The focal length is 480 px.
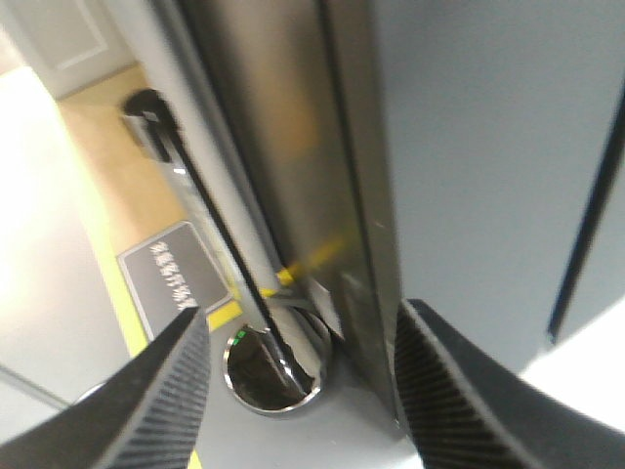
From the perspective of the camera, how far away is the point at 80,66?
104.25 inches

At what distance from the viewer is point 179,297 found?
1598 mm

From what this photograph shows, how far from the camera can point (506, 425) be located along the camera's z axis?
0.067 meters

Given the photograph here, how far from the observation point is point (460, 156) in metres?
0.537

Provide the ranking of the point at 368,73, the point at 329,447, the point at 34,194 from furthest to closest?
the point at 34,194 → the point at 329,447 → the point at 368,73

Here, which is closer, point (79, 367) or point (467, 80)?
point (467, 80)

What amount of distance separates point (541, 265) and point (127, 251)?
4.692ft

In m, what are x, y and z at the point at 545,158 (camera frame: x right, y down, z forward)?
(0.321, -0.070, 0.633)

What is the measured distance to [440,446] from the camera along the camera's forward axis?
0.296 ft

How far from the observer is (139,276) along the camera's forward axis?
66.98 inches

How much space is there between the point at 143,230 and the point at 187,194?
1.082m

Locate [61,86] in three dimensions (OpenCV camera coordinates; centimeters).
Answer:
(-129.8, -68.9, 265.2)

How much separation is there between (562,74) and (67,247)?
5.977 ft

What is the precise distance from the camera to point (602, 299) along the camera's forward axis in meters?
1.153

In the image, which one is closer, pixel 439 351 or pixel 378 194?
pixel 439 351

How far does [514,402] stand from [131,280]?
5.736 ft

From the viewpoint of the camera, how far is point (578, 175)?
2.331 feet

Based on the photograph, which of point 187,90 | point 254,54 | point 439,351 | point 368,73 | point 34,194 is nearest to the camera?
point 439,351

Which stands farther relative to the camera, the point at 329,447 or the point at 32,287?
the point at 32,287

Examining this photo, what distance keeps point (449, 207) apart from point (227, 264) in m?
0.552

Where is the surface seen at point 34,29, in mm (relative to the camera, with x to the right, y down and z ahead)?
(-1323, -916, 2434)

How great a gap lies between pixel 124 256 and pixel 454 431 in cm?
183.1

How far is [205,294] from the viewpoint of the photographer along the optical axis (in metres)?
1.580
